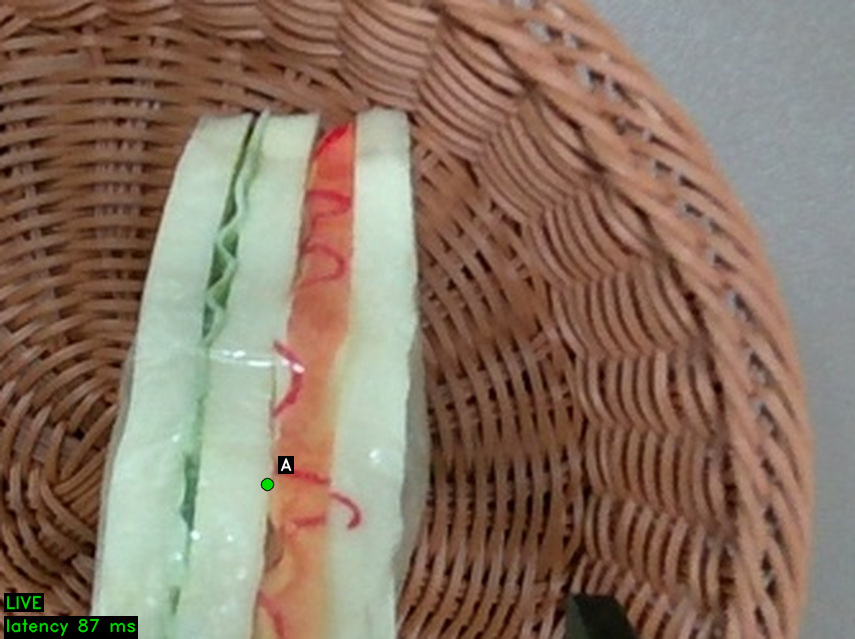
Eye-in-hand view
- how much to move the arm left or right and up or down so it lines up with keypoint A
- left 0.002 m / up 0.021 m
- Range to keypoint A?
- 0.163 m
